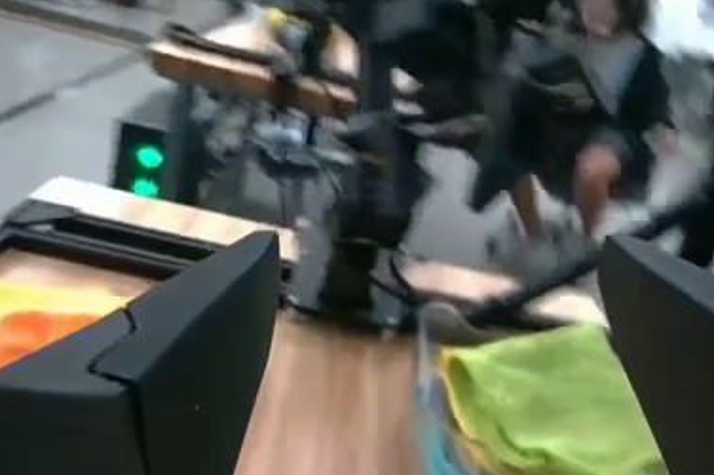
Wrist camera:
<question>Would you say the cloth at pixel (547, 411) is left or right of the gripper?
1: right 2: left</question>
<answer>1</answer>
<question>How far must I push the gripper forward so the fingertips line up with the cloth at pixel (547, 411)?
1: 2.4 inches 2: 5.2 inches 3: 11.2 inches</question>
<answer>3</answer>
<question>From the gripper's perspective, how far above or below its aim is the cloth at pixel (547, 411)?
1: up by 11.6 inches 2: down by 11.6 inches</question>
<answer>2</answer>
